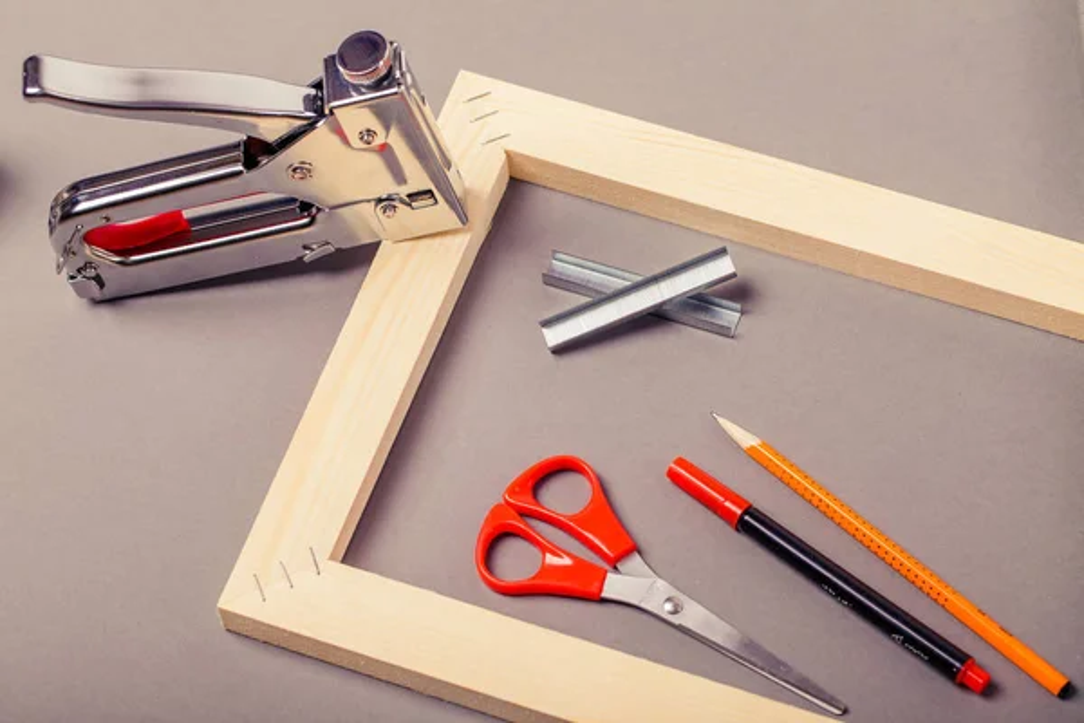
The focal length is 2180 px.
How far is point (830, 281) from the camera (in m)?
0.91
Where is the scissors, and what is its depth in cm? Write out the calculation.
Location: (620, 572)
Opposite edges: (501, 503), (844, 709)
Apparent span = sqrt((844 - 501)^2 + (709 - 503)^2) = 400 px
Real span ≈ 15.5 cm
Distance = focal length * real span / apparent span = 2180 * 15.5 / 400 = 84.5 cm
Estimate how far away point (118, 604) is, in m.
0.87
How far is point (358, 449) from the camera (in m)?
0.87
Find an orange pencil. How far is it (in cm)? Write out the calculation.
Location: (900, 561)
Opposite edges: (712, 413), (1070, 691)
Apparent span = sqrt((1070 - 712)^2 + (691 - 413)^2) = 453 px
Real span ≈ 17.6 cm
Distance = focal length * real span / apparent span = 2180 * 17.6 / 453 = 84.7 cm
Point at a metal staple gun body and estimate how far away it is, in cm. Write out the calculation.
Location: (255, 179)
Opposite edges: (53, 201), (443, 143)
Apparent span = sqrt((443 - 53)^2 + (201 - 143)^2) = 394 px
Real span ≈ 15.7 cm
Distance = focal length * real span / apparent span = 2180 * 15.7 / 394 = 86.9 cm
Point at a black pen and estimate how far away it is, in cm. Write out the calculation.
Location: (830, 577)
Opposite edges: (671, 465), (985, 685)
Apparent span = sqrt((985 - 671)^2 + (685 - 465)^2) = 383 px
Real span ≈ 14.8 cm
Distance = focal length * real span / apparent span = 2180 * 14.8 / 383 = 84.2 cm
